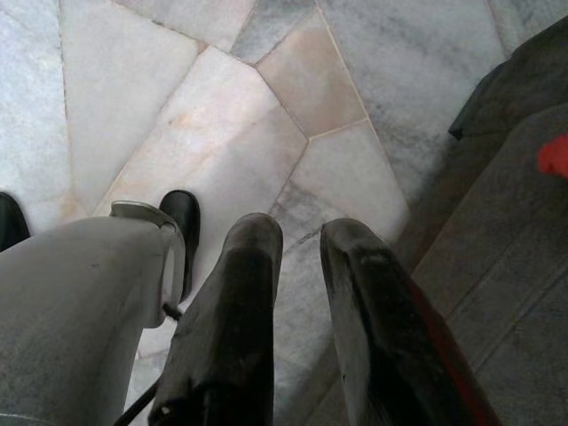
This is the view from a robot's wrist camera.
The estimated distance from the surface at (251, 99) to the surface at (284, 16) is 5.9 in.
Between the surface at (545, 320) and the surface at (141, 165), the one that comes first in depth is the surface at (545, 320).
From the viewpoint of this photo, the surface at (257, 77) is 23.9 in away.
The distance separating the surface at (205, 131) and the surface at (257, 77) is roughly 5.0 in.
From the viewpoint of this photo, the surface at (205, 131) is 24.1 in away.
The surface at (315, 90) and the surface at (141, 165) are 12.8 in apart.
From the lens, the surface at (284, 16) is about 23.7 in away.
